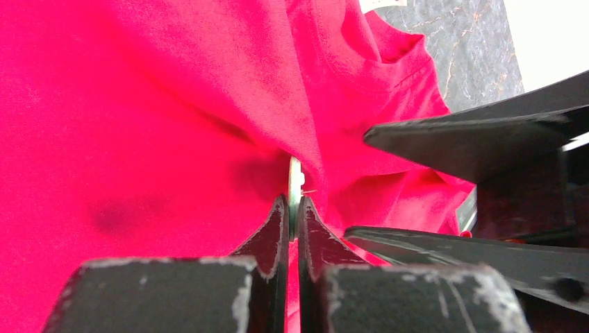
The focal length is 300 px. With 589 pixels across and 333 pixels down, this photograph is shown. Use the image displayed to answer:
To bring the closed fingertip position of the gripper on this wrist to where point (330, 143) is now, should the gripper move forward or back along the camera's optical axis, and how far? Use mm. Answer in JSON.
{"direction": "forward", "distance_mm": 33}

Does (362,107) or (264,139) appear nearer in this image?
(264,139)

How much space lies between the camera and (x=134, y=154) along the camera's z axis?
5.11 inches

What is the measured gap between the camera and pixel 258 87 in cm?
13.9

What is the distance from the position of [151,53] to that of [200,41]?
21 mm

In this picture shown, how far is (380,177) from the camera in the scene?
0.662 ft

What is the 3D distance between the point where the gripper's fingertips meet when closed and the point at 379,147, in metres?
0.060

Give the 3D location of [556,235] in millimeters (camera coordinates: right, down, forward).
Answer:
(113, 30, 130)

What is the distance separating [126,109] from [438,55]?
28.5cm

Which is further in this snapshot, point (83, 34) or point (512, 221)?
point (512, 221)

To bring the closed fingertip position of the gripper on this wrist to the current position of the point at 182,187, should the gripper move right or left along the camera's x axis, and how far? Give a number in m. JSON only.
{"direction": "left", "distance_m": 0.054}

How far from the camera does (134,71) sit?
0.129m

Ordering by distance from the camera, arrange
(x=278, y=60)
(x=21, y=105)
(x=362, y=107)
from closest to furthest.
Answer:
(x=21, y=105)
(x=278, y=60)
(x=362, y=107)

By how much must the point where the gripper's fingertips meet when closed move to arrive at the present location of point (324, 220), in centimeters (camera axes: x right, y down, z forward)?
(1.7, 1.3, 3.3)

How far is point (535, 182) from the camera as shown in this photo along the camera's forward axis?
0.146m

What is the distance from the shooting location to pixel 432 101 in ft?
0.729

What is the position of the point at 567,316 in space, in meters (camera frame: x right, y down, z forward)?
(0.099, 0.055, 0.110)

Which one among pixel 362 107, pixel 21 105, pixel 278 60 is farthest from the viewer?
pixel 362 107

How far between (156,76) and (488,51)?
1.303 ft

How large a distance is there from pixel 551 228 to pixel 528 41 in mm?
429

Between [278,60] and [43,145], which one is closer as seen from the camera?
[43,145]

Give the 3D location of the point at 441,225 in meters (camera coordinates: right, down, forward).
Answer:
(0.126, 0.052, 0.265)

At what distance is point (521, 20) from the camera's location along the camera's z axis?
0.423m

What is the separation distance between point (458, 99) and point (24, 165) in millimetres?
350

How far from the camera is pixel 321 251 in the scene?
81 millimetres

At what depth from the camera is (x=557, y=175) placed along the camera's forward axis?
0.138m

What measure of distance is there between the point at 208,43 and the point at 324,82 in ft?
0.245
